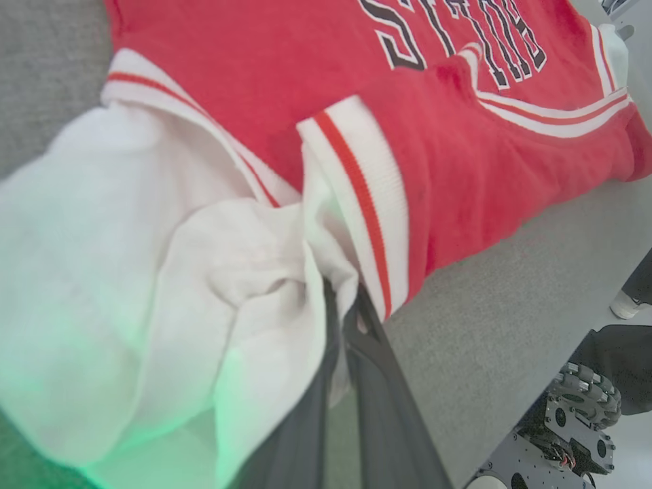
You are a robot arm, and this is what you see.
Of the two, the surface at (515, 149) and the surface at (645, 380), which one is farther back? Format: JSON

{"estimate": "surface at (645, 380)"}

Q: distance between the surface at (504, 242) and the surface at (303, 31)? Measure in inches. Format: JSON

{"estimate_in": 4.7}

How much distance separates the camera from the surface at (486, 17)? Measure in inches. Format: JSON

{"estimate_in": 7.1}

